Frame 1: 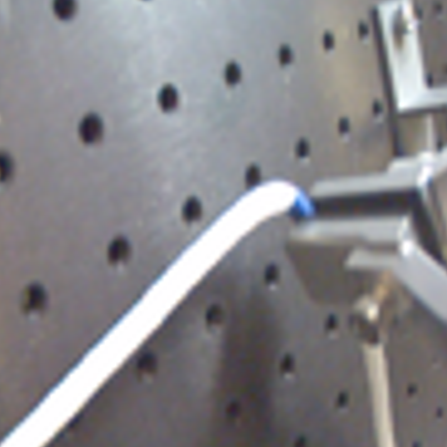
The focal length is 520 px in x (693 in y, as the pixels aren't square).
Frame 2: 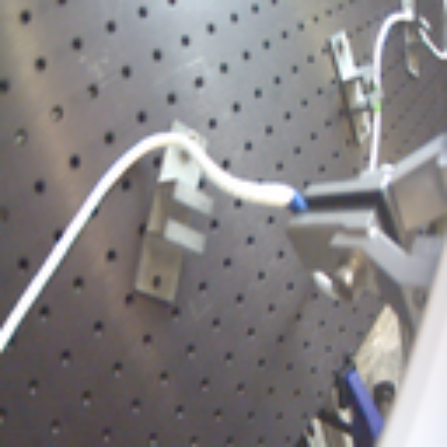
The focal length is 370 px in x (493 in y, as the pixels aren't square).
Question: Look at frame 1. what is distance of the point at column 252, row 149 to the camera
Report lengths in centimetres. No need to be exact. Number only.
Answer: 16

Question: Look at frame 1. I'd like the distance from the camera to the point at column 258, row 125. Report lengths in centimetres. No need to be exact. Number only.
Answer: 16

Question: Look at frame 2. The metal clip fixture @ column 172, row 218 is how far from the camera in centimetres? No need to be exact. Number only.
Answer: 23

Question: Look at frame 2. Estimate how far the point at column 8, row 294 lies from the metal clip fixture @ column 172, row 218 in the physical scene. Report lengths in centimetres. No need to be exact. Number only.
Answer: 11

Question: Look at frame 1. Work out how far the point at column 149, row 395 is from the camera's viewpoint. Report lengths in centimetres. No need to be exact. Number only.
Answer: 13

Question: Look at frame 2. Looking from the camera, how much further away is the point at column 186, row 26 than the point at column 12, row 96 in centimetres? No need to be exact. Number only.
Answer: 6

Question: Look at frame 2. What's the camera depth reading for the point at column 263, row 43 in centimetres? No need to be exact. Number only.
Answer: 29

